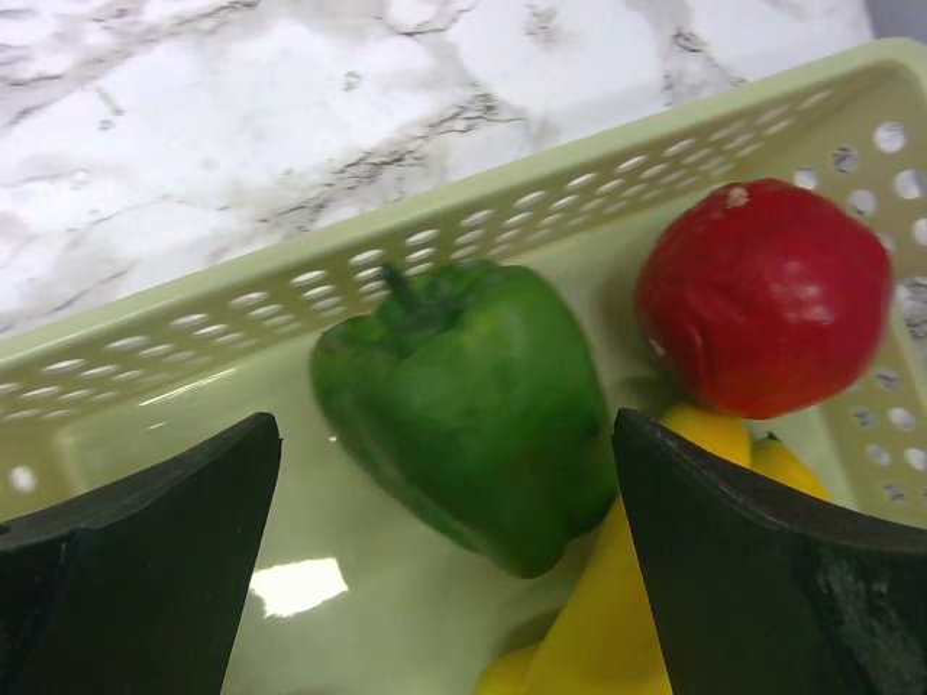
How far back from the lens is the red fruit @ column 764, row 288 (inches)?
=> Maybe 5.9 inches.
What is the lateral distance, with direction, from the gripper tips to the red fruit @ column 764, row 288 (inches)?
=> 3.4 inches to the right, roughly.
